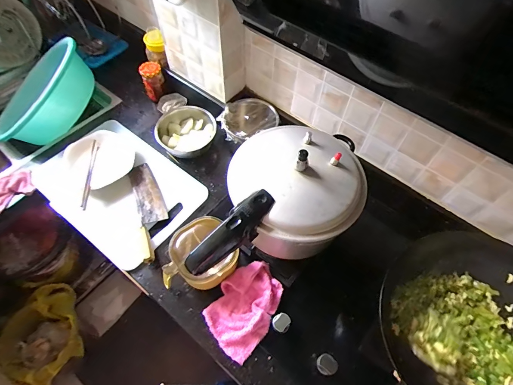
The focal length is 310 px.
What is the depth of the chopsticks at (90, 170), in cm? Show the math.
Edges: (96, 140), (82, 210)
Physical span ≈ 19.0 cm
Apparent span = √((96 - 82)² + (210 - 140)²) = 71 px
Distance from the camera = focal length × physical span / apparent span = 310 × 19.0 / 71 = 83.0 cm
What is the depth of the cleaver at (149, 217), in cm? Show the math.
Edges: (138, 165), (154, 258)
Physical span ≈ 24.7 cm
Apparent span = √((154 - 138)² + (258 - 165)²) = 94 px
Distance from the camera = focal length × physical span / apparent span = 310 × 24.7 / 94 = 81.5 cm
